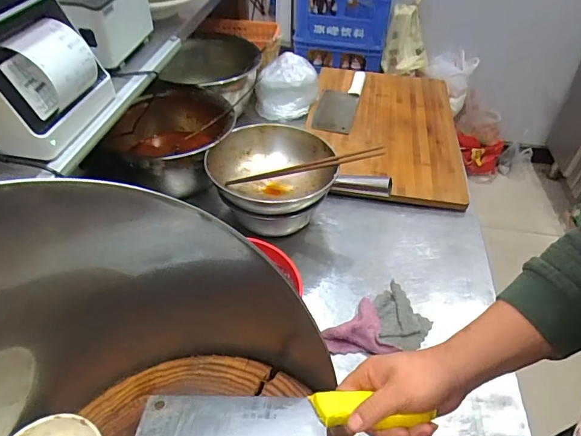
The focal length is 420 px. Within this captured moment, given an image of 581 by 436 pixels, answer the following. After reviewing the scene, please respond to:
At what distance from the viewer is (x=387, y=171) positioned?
896 mm

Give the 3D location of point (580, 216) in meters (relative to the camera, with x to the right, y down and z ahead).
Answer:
(1.325, -0.007, 1.866)

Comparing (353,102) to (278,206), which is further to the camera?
(353,102)

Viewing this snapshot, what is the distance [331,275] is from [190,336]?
0.927ft

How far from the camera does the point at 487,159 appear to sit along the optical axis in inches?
84.11

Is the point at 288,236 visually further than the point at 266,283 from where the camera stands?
Yes

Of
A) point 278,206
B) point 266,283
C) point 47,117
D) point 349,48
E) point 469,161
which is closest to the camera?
point 47,117

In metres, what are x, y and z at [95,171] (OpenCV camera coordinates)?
(-0.357, -0.085, 0.776)

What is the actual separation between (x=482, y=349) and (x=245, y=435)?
235mm

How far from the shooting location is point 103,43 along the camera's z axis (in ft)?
1.919

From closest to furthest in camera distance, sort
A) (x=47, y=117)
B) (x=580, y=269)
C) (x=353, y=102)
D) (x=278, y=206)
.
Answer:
(x=580, y=269) < (x=47, y=117) < (x=278, y=206) < (x=353, y=102)

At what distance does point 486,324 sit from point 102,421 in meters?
0.423

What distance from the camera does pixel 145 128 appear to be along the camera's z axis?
92.6 centimetres

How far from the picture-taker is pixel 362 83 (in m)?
1.214

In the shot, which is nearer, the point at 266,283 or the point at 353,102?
the point at 266,283

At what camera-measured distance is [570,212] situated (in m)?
1.872

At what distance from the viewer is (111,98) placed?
548 millimetres

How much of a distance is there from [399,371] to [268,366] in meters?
0.182

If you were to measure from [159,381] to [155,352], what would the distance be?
40 millimetres

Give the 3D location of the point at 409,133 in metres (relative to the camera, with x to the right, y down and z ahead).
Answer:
(0.288, -0.203, 0.997)

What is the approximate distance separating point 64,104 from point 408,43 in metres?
1.800

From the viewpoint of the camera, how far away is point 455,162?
927 mm

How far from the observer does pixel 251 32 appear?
1.201 metres
